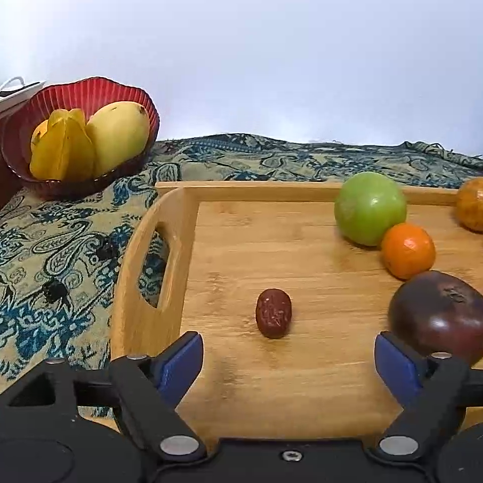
**Question:** If rows were numbered upward starting from the bottom edge, which of the red date or the starfruit would be in a higher-numbered row?
(a) the red date (b) the starfruit
**Answer:** b

**Question:** If you crop this photo a little at a time from the top edge, which of the mango or the red date gets cut off first?
(a) the red date (b) the mango
**Answer:** b

**Question:** If the picture were rotated 90 degrees to the right, would the red date sit below or above the starfruit?
(a) above (b) below
**Answer:** b

**Question:** On a centred gripper, which side is a bumper pad against the red ribbed bowl at (43,101) least needed, left or right?
(a) left (b) right
**Answer:** b

**Question:** Which way must the camera pan, right or left, for the starfruit to arrive at the middle of the frame?
(a) right (b) left
**Answer:** b

**Question:** If the aim is to nudge the red date so it ends up nearer the mango, should the gripper contact the red date on its left or right side from the camera's perspective?
(a) right (b) left
**Answer:** a

